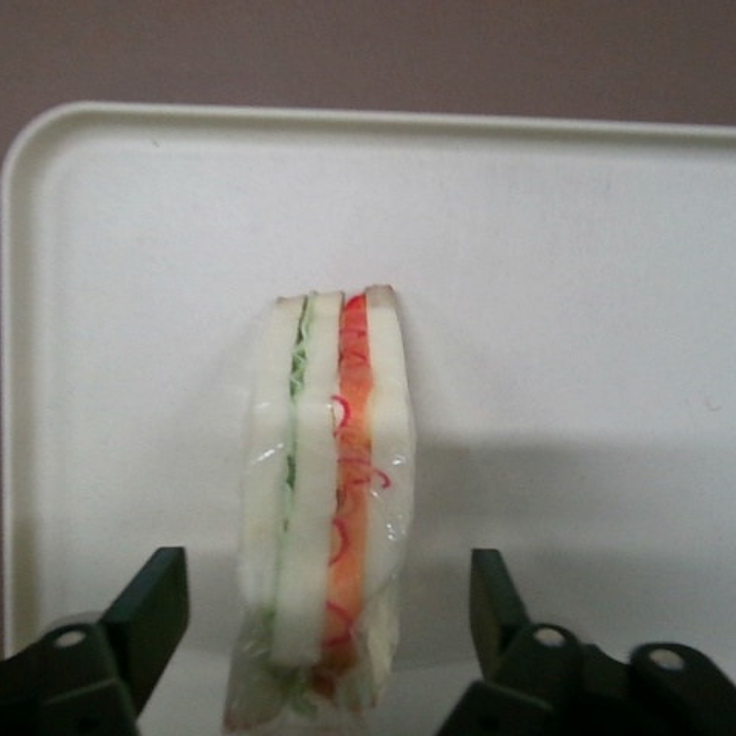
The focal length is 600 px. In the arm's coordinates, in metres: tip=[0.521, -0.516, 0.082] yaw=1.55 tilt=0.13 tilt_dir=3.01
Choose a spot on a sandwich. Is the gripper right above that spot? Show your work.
Sandwich: at (328, 508)
Going straight down, the gripper lands at: (332, 566)
Error right in the image: about -0.001 m
Error up in the image: about 0.018 m
Image right, in the arm's axes = (cos(yaw), sin(yaw)) = (cos(1.55), sin(1.55)) = (0.021, 1.000)
Image up, in the arm's axes = (-sin(yaw), cos(yaw)) = (-1.000, 0.021)
Move = error right * image right + error up * image up = -0.001 * (0.021, 1.000) + 0.018 * (-1.000, 0.021) = (-0.018, -0.001) m
New position = tip + move = (0.521, -0.516) + (-0.018, -0.001) = (0.503, -0.517) m
Length of the move = sqrt((-0.018)^2 + (-0.001)^2) = 0.018 m
Lined up (within 0.02 m)? 0.018 < 0.02, so yes
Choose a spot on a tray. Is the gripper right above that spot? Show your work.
Tray: at (618, 276)
Going straight down, the gripper lands at: (332, 566)
Error right in the image: about 0.111 m
Error up in the image: about 0.088 m
Image right, in the arm's axes = (cos(yaw), sin(yaw)) = (cos(1.55), sin(1.55)) = (0.021, 1.000)
Image up, in the arm's axes = (-sin(yaw), cos(yaw)) = (-1.000, 0.021)
Move = error right * image right + error up * image up = 0.111 * (0.021, 1.000) + 0.088 * (-1.000, 0.021) = (-0.086, 0.113) m
New position = tip + move = (0.521, -0.516) + (-0.086, 0.113) = (0.435, -0.403) m
Length of the move = sqrt((-0.086)^2 + 0.113^2) = 0.142 m
Lined up (within 0.02 m)? 0.142 >= 0.02, so no
